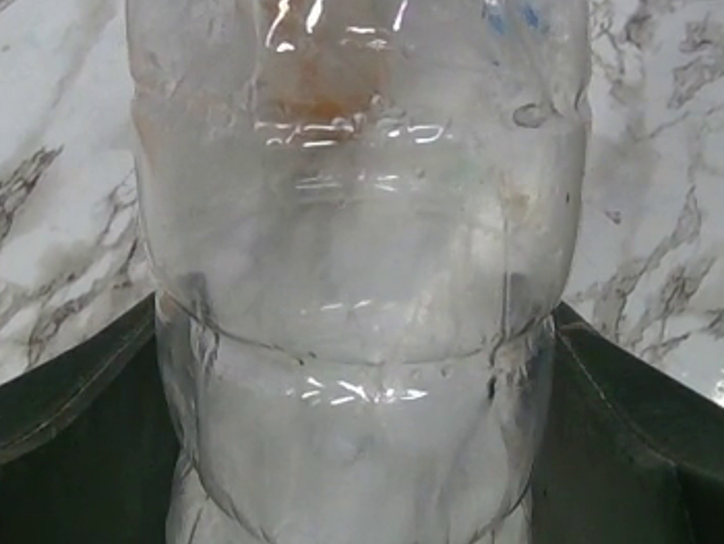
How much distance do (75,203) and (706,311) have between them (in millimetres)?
329

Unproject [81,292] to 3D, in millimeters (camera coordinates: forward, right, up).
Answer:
(412, -140, -10)

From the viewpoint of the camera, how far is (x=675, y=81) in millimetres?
451

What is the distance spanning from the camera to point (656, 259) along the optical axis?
0.411 m

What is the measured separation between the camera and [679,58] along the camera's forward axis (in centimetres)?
45.8

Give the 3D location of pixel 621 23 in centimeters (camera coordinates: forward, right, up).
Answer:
(46.7, 15.6, 14.8)

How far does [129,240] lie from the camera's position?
42.1 centimetres

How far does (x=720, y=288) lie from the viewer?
0.405m

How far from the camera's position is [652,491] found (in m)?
0.065

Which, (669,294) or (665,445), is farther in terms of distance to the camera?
(669,294)

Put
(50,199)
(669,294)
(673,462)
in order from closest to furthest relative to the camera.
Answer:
(673,462), (669,294), (50,199)

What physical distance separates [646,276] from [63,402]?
363 mm

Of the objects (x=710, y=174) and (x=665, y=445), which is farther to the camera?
(x=710, y=174)

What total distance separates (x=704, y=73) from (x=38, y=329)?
15.26 inches

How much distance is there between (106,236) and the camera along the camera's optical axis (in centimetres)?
42.4

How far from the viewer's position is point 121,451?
0.329 ft

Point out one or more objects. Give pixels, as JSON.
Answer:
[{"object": "clear bottle", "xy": [356, 164]}]

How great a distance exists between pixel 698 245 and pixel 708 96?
9.5cm
